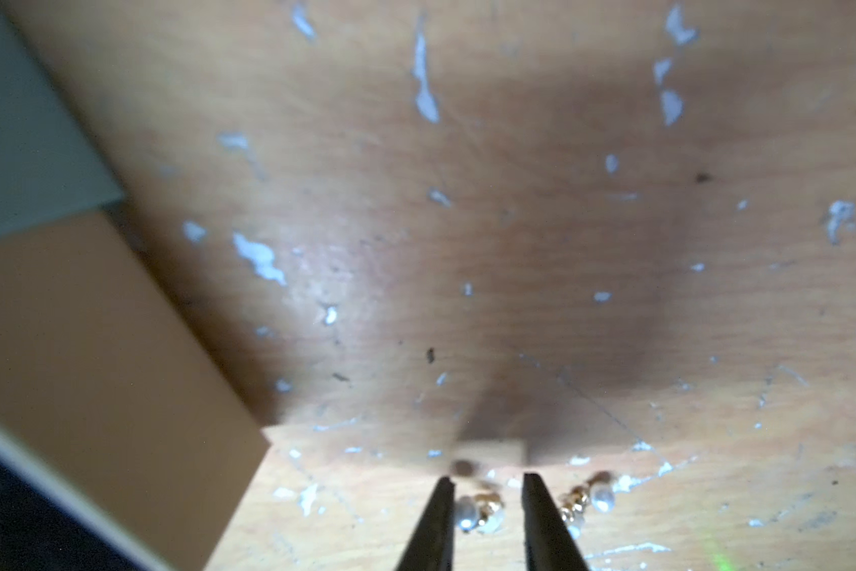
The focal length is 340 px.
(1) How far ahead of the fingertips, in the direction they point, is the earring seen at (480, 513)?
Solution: 0.6 cm forward.
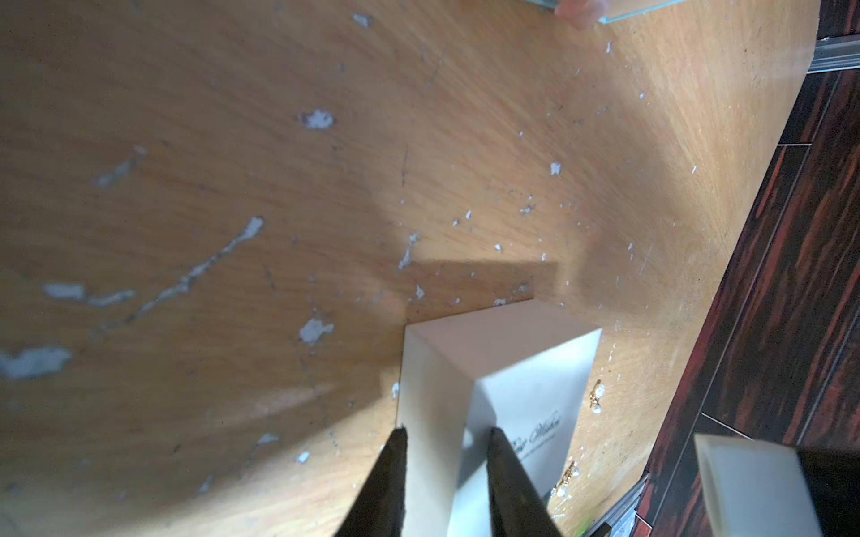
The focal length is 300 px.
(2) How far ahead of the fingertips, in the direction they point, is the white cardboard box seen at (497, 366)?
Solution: 0.5 cm forward.
